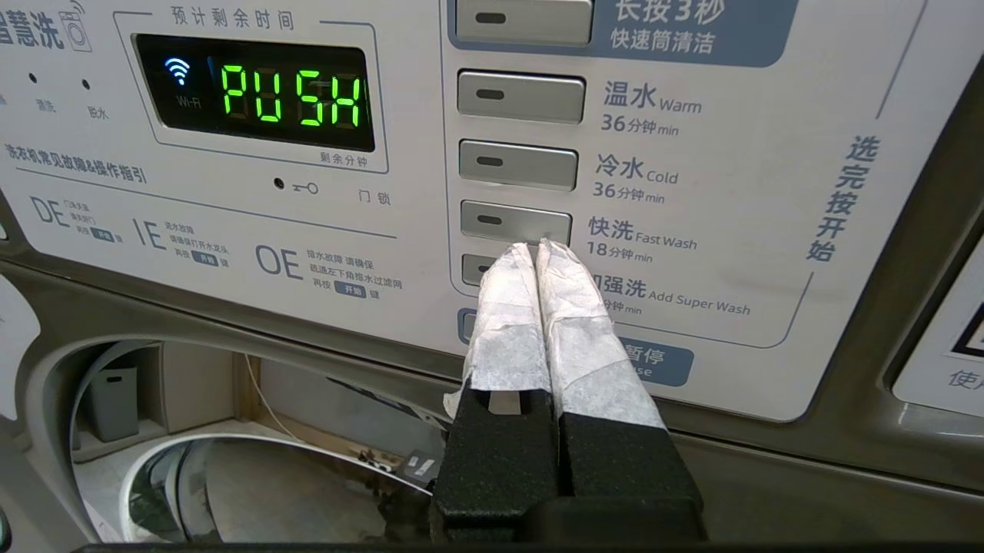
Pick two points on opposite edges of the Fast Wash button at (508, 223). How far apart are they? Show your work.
Actual span ≈ 3.4 cm
Endpoints: (461, 217), (570, 232)
Apparent span = √((570 − 461)² + (232 − 217)²) = 110 px
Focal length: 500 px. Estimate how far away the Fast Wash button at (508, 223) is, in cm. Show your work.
Depth = focal length × actual span / apparent span = 500 × 3.4 / 110 = 15.5 cm
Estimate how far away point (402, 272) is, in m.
0.17
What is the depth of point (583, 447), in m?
0.08
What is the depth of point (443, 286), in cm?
16.6
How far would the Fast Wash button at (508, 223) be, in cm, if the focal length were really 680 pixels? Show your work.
Depth = focal length × actual span / apparent span = 680 × 3.4 / 110 = 21.0 cm
